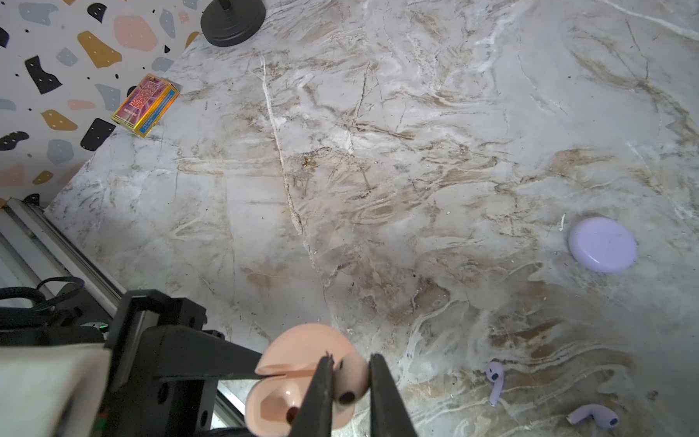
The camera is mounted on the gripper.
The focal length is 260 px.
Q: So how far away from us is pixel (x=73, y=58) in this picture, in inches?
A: 16.1 in.
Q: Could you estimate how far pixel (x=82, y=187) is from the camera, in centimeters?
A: 39.7 cm.
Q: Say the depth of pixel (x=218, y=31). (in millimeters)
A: 443 mm.
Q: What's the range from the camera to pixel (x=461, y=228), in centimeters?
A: 28.0 cm.
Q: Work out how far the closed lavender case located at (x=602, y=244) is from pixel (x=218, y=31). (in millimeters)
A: 590 mm.
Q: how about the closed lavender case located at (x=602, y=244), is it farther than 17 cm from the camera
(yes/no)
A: Yes.
